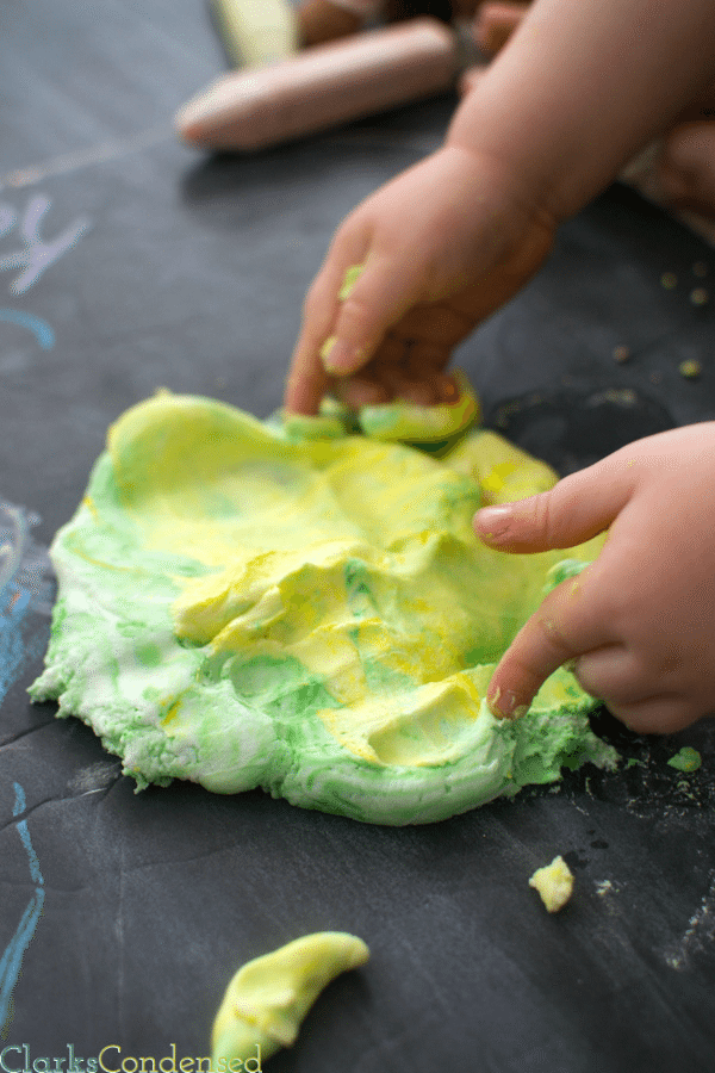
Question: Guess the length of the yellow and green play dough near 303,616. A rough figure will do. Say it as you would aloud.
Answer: six inches

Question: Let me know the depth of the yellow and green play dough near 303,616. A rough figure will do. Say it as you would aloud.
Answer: thirteen inches

